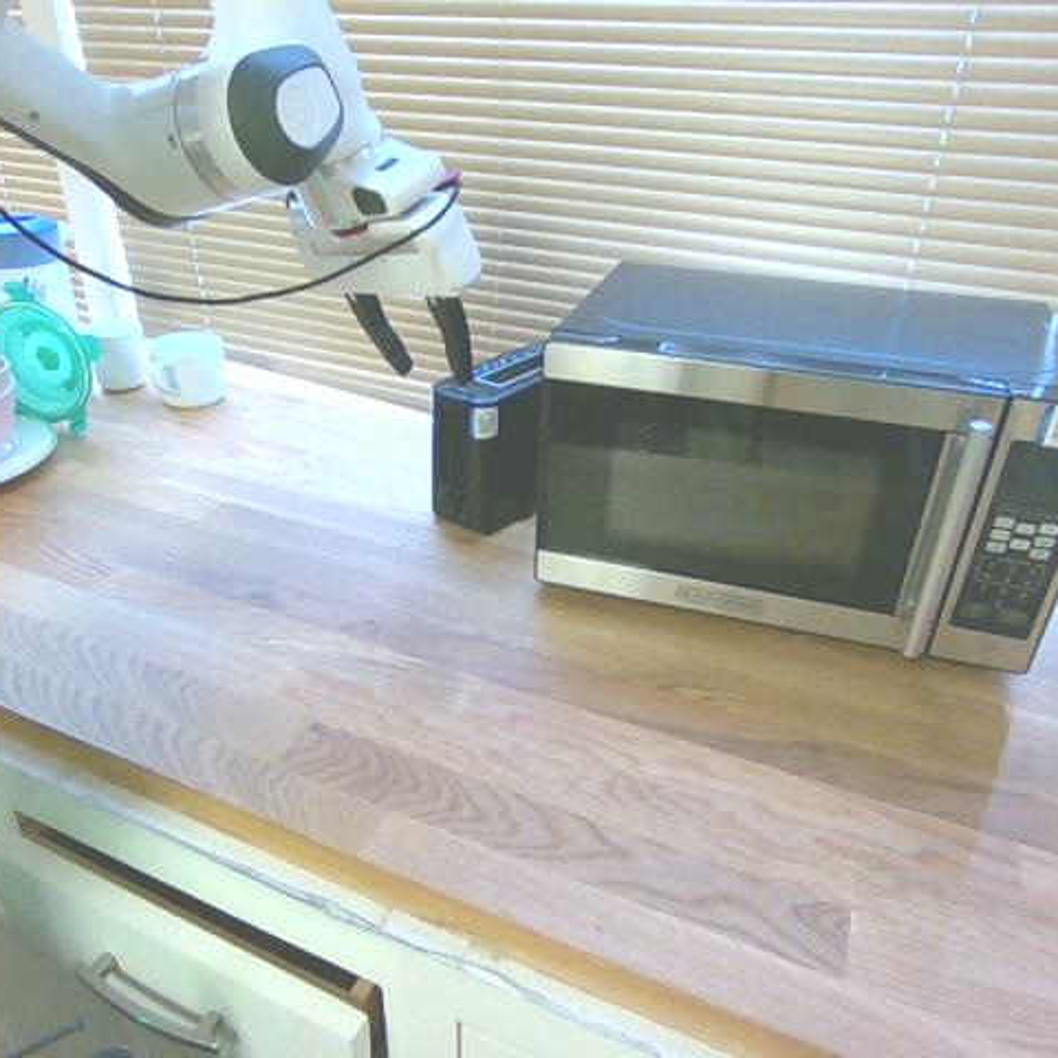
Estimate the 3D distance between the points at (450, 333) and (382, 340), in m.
0.103
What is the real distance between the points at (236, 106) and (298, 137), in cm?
4.3
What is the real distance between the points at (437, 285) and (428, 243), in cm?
4.4
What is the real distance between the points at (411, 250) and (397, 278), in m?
0.040
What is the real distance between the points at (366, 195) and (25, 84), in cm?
23.0
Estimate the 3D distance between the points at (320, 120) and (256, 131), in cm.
5.5
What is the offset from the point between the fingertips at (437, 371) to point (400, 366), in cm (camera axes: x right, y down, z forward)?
-3.8, -0.7, 1.7
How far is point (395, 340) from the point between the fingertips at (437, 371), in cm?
5.1
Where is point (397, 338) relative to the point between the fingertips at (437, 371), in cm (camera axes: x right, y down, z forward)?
-3.9, -3.3, 0.7
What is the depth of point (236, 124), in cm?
56.0
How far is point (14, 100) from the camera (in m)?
0.532
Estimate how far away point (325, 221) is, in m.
0.701
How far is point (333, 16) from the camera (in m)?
0.632
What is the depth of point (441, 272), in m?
0.695
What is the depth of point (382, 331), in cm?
82.4
